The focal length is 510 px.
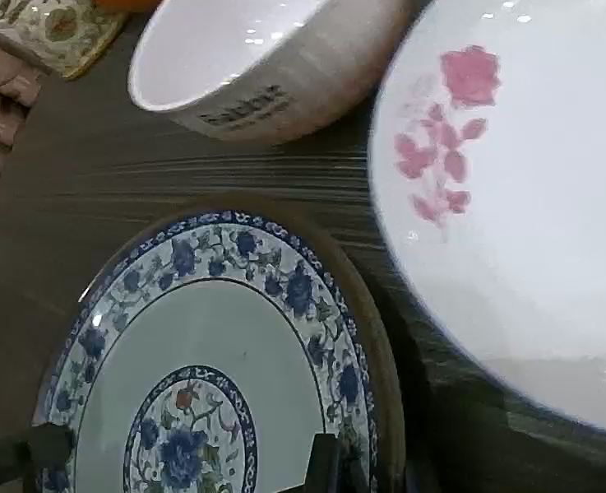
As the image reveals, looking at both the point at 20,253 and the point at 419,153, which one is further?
the point at 20,253

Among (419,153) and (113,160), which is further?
(113,160)

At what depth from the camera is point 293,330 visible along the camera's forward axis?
0.16 m

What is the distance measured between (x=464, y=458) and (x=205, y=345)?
0.339 ft

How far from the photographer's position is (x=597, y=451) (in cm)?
10.4

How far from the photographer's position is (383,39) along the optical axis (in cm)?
15.9

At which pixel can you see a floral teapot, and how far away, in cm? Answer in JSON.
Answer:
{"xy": [63, 0], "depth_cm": 37.3}

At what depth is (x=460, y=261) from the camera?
0.13 metres

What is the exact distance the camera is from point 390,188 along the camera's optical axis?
0.14 metres

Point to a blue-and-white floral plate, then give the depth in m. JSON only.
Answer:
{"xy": [187, 337], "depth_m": 0.192}

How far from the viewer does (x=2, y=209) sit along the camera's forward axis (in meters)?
0.45

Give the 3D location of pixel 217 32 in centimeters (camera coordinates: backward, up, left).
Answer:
(-21.6, 9.8, 4.1)

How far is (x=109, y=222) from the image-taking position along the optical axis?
0.936ft

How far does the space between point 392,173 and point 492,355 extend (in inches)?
2.33

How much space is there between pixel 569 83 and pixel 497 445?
0.11 m

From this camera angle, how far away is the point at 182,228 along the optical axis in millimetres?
200

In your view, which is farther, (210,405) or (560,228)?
(210,405)

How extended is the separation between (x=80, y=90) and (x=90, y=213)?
17.9 centimetres

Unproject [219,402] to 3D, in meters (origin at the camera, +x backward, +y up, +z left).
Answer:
(-0.174, -0.055, 0.031)
